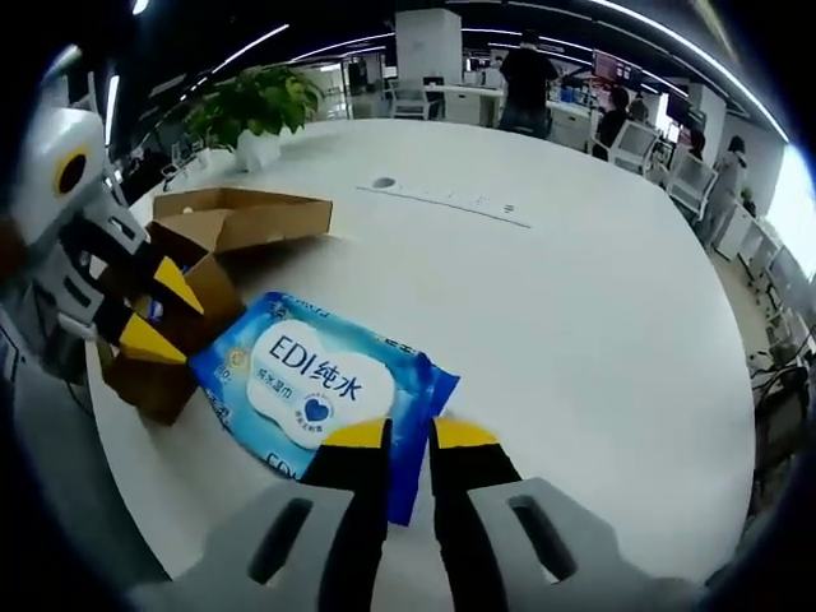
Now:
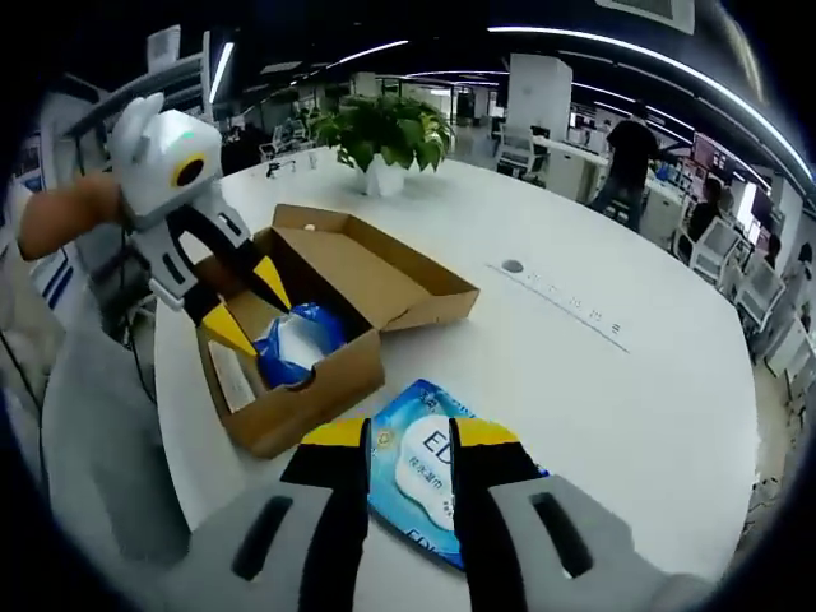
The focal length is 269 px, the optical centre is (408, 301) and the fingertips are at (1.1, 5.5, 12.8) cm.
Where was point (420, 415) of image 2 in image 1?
[268, 326]
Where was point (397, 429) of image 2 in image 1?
[247, 345]
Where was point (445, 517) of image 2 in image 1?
[300, 430]
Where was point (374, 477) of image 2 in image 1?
[229, 401]
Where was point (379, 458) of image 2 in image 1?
[234, 380]
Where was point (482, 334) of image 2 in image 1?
[353, 246]
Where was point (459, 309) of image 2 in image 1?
[310, 223]
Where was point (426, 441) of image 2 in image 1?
[273, 349]
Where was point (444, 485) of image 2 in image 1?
[295, 393]
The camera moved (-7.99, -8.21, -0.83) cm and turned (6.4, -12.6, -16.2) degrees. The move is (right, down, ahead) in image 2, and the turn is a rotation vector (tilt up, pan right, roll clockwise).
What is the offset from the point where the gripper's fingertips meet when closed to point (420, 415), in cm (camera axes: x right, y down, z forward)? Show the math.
Match in image 1: (268, 326)
Lens distortion: too large to triangulate
Depth ≈ 21.7 cm
Right of the camera ≈ 1.0 cm
Down from the camera ≈ 9.8 cm
Offset = (right, down, depth) − fingertips = (1.0, 9.8, 21.7) − (1.1, 5.5, 12.8) = (-0.1, 4.3, 8.9) cm
Would the fingertips close on that exact spot? no
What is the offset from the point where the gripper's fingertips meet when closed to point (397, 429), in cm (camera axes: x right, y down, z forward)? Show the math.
Match in image 1: (247, 345)
Lens distortion: too large to triangulate
Depth ≈ 20.5 cm
Right of the camera ≈ -1.0 cm
Down from the camera ≈ 10.6 cm
Offset = (right, down, depth) − fingertips = (-1.0, 10.6, 20.5) − (1.1, 5.5, 12.8) = (-2.1, 5.1, 7.7) cm
Would the fingertips close on that exact spot? no
